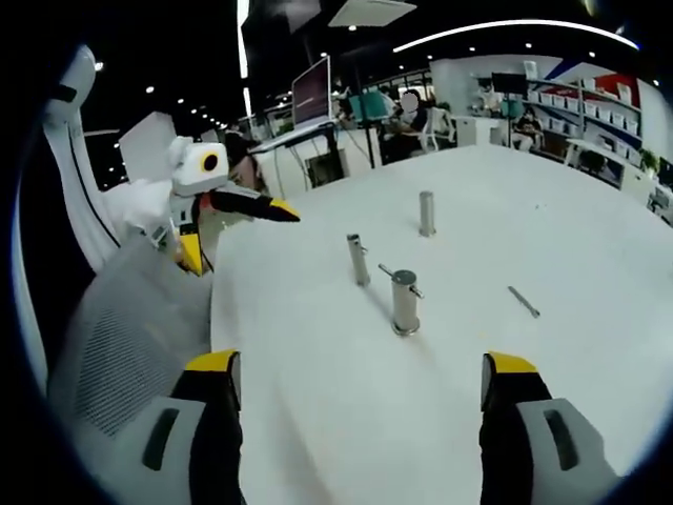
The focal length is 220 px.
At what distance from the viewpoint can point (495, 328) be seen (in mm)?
170

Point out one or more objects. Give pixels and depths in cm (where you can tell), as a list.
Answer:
- mesh-backed office chair (126, 326)
- computer monitor (312, 93): 64.7 cm

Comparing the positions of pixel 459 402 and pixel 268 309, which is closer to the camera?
pixel 459 402

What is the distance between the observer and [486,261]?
0.800 feet

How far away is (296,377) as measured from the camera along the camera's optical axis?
17.8 cm

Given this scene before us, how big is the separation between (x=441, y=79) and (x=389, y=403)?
5940 millimetres

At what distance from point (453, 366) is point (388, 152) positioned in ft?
7.805

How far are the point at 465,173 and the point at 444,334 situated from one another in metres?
0.496

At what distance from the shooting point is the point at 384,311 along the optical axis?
8.75 inches

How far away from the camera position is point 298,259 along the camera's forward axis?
33.5cm

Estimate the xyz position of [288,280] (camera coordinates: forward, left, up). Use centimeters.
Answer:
(29.7, 8.4, -3.3)

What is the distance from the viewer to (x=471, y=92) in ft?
10.906

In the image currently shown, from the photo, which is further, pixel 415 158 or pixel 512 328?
pixel 415 158

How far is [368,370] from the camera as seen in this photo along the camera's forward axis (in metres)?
0.173

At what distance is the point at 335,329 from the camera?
0.216 metres

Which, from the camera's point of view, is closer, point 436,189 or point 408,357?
point 408,357

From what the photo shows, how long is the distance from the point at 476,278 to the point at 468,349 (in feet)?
0.313

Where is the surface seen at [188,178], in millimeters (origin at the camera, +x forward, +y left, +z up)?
(207, 196, 95)
